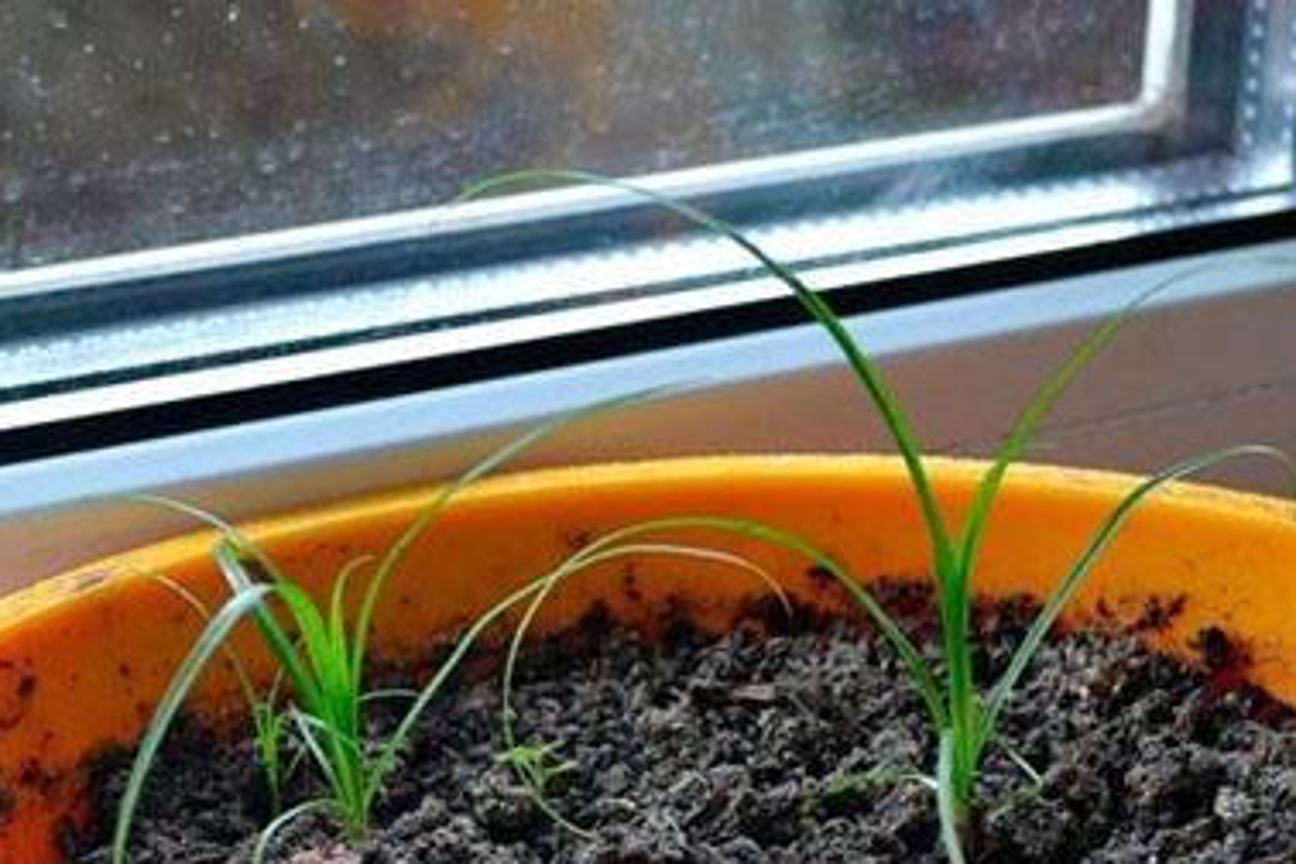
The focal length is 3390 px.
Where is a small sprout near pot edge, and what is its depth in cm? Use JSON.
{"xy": [310, 673], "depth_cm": 43.3}
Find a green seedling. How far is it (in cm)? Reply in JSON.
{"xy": [951, 543], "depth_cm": 43.2}
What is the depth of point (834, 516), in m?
0.44
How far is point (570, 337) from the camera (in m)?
0.47
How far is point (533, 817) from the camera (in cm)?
41.4
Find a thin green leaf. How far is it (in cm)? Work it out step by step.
Pixel: (828, 327)
Edges: (550, 169), (965, 601)
Apparent size = √((965 − 550)² + (601 − 169)²) = 599 px
Physical size ≈ 7.0 cm
Depth = focal length × physical size ÷ apparent size = 3390 × 7.0 ÷ 599 = 39.6 cm
